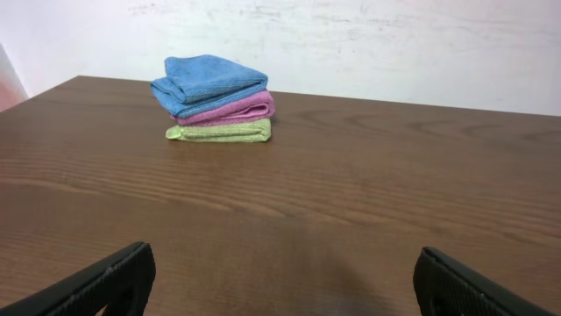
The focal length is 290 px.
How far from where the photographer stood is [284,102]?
0.570 m

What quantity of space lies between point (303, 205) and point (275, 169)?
0.075m

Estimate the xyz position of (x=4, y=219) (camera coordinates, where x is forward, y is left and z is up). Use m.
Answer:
(0.300, 0.296, -0.064)

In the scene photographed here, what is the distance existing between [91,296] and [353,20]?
1.969 feet

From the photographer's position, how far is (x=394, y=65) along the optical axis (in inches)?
22.95

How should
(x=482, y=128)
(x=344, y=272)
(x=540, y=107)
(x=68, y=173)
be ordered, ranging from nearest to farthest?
(x=344, y=272) → (x=68, y=173) → (x=482, y=128) → (x=540, y=107)

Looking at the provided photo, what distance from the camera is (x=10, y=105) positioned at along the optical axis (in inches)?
27.83

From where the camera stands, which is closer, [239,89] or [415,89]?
[239,89]

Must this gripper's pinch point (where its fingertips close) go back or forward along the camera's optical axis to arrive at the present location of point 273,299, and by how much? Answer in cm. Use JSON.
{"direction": "forward", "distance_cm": 14.5}

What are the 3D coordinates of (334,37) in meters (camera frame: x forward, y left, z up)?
(0.572, -0.104, 0.244)

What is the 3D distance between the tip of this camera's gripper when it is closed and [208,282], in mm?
184

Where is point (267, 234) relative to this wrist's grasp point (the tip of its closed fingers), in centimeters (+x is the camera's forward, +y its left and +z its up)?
(20.2, 1.5, -4.6)

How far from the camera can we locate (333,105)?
56.3cm

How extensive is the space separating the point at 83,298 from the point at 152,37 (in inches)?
26.51

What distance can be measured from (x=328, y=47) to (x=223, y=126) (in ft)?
0.976

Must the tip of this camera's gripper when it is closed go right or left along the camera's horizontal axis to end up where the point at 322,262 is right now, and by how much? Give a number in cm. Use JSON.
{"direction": "right", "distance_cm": 3.8}

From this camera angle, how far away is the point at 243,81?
0.436 m

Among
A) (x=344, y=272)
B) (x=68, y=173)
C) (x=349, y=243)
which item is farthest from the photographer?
(x=68, y=173)

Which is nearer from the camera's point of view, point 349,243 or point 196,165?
point 349,243

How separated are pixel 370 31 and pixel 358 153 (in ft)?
0.921

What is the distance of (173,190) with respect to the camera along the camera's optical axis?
346mm

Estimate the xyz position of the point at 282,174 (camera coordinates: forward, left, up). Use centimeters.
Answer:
(38.0, 0.0, -2.1)

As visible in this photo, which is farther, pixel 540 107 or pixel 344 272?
pixel 540 107

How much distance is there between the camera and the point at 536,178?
0.394m

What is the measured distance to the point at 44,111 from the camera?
1.634 feet

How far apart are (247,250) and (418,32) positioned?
20.52 inches

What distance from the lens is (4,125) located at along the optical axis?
0.454 meters
